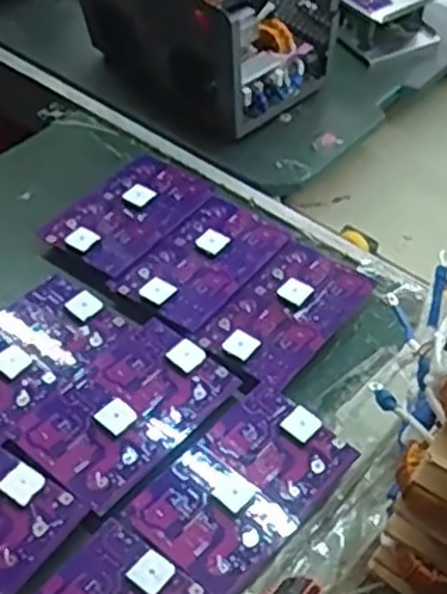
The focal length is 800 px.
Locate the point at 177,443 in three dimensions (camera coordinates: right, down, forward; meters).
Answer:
(-0.044, 0.141, 0.765)

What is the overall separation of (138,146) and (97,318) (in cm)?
33.9

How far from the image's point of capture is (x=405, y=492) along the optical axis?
1.919 feet

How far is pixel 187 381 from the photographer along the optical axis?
81.4 cm

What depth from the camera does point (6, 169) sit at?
107.8cm

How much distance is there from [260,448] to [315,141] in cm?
52.6

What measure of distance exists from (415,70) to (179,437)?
796mm

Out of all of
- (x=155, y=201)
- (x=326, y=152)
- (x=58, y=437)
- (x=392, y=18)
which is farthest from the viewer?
(x=392, y=18)

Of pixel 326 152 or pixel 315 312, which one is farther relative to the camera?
pixel 326 152

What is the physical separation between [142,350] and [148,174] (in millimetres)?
290

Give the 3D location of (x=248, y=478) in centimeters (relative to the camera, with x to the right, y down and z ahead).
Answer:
(2.3, 17.1, 74.1)

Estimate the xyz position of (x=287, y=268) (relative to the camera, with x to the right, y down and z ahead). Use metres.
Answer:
(0.075, -0.032, 0.925)

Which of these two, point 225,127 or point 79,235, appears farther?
point 225,127

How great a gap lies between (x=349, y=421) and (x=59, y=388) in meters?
0.30

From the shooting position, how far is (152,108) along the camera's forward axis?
4.115ft

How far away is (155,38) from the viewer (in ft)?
3.62

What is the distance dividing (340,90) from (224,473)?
0.68m

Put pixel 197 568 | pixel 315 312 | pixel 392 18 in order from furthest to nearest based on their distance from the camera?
pixel 392 18, pixel 315 312, pixel 197 568

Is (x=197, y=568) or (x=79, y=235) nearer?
(x=197, y=568)

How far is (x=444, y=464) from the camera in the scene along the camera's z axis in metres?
0.52

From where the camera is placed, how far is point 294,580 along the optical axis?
2.256ft

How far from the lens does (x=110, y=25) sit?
1.17 m

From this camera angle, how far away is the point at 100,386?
31.77 inches
